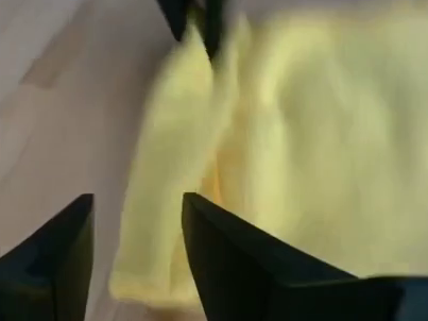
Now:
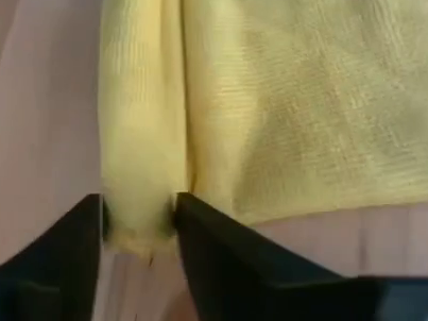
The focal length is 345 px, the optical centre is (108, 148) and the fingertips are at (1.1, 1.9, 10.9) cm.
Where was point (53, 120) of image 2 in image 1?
[96, 128]
